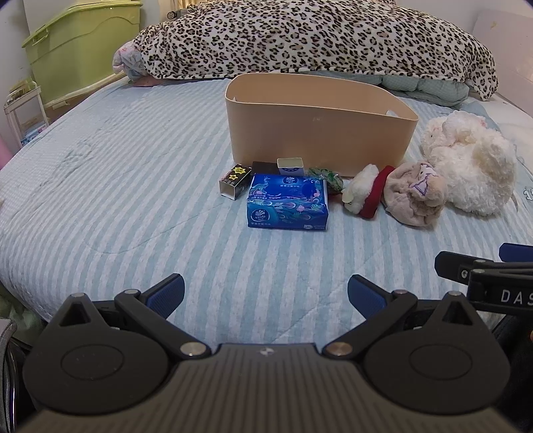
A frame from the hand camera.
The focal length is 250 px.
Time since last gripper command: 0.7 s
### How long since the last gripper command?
0.7 s

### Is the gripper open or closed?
The gripper is open.

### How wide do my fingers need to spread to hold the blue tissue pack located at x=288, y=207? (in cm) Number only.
9.0

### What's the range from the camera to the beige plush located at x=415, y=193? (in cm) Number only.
26.4

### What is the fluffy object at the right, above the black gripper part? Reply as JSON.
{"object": "white plush"}

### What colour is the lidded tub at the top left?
The lidded tub is green.

